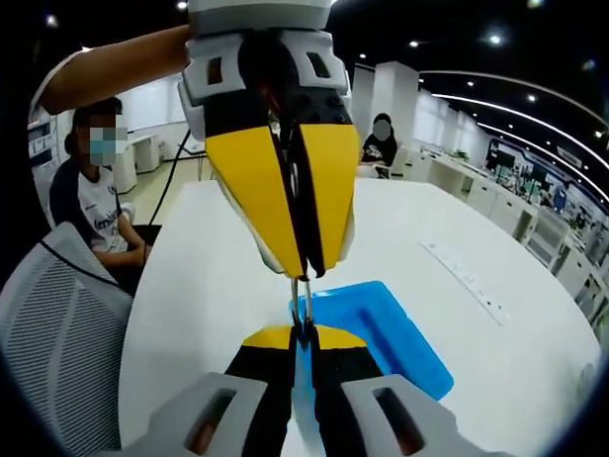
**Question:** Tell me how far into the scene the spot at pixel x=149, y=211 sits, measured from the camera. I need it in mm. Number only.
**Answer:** 1885

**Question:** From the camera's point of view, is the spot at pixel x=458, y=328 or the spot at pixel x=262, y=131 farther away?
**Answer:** spot at pixel x=458, y=328

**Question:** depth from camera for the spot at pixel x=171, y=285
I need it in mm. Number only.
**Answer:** 260

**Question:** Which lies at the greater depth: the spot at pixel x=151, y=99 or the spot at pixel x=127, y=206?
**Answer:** spot at pixel x=151, y=99

